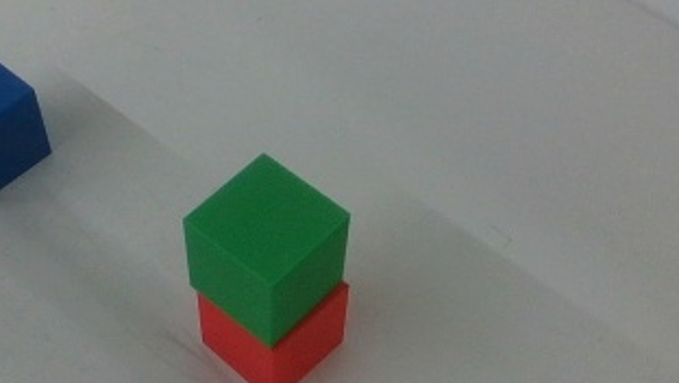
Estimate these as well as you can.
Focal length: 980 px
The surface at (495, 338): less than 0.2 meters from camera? No.
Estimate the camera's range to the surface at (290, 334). 0.437 meters.
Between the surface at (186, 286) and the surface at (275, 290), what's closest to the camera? The surface at (275, 290).
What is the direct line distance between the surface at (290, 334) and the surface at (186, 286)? 0.087 meters.
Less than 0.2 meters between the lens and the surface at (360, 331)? No.
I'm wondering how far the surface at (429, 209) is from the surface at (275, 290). 0.163 meters.
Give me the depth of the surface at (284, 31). 0.607 meters.
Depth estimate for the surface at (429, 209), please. 0.538 meters.
